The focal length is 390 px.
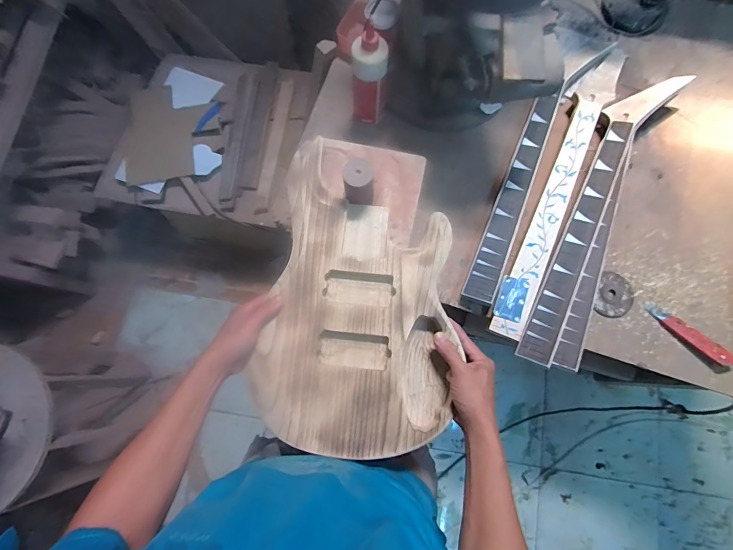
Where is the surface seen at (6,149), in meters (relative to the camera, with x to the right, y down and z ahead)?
(-0.985, -0.344, 1.057)

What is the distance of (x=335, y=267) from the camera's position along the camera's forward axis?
0.598m

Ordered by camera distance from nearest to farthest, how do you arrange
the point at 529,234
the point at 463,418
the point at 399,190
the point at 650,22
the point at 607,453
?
the point at 463,418
the point at 399,190
the point at 529,234
the point at 650,22
the point at 607,453

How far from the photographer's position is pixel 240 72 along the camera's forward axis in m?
1.322

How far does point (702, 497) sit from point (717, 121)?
1.215m

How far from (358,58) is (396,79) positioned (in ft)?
0.694

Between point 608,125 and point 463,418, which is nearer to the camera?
point 463,418

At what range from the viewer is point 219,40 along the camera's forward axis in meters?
1.319

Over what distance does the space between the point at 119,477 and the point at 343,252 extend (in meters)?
0.389

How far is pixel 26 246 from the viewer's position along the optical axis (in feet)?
3.710

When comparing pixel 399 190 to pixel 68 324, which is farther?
pixel 68 324

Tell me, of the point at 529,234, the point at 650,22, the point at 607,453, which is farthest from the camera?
the point at 607,453

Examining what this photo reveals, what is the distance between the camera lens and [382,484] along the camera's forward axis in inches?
19.39

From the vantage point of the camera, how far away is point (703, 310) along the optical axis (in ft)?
2.421

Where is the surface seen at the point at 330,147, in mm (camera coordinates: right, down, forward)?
(-63, -222, 672)

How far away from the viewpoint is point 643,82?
84.5cm

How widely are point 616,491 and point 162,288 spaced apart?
173.7 centimetres

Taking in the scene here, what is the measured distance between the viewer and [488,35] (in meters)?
0.576

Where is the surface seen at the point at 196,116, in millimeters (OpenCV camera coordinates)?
(-522, -484, 1184)

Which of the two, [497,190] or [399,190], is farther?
[497,190]

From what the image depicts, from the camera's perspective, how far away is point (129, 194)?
3.811 feet

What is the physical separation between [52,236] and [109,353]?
471 mm

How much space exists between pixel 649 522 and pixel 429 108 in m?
1.472
